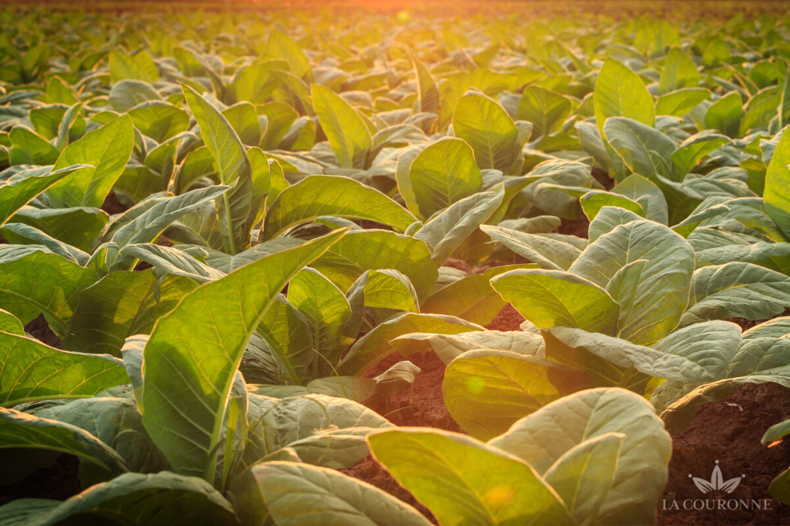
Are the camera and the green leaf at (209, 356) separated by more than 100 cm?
No
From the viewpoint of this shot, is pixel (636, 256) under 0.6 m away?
No
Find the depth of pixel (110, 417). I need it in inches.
Roughly 34.0 in
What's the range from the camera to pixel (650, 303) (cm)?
Roughly 95.6 cm
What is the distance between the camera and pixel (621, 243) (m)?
Roughly 1.010 m
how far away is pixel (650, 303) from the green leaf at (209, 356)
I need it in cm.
Roughly 48.3 cm
